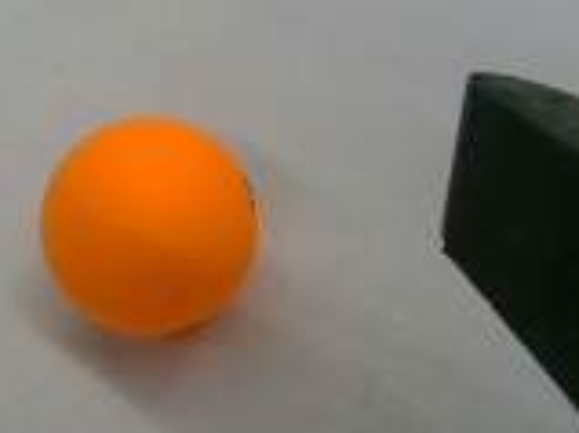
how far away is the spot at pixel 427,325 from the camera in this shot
158 mm
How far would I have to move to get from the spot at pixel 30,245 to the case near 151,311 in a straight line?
not in the image
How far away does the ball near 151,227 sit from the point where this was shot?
132 mm
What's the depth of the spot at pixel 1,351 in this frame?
152 mm
